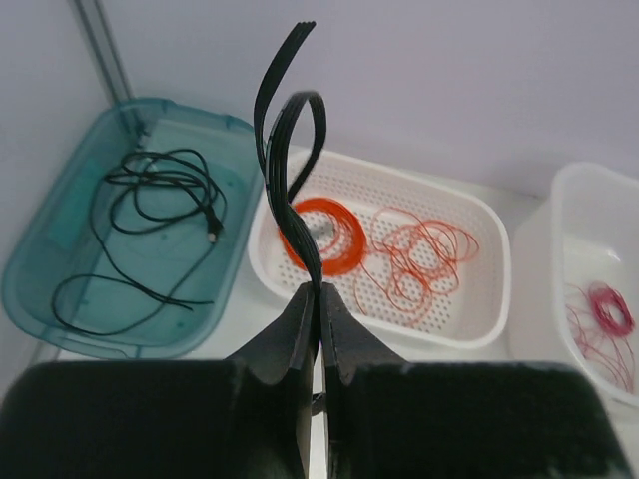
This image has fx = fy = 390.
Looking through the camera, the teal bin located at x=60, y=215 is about 19.5 inches away.
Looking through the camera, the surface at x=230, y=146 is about 24.0 inches away.
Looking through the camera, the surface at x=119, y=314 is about 20.3 inches away.
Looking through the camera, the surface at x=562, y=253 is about 19.6 inches away.
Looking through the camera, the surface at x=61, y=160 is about 20.1 inches away.
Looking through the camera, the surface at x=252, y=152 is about 23.7 inches away.
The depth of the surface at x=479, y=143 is 24.5 inches.
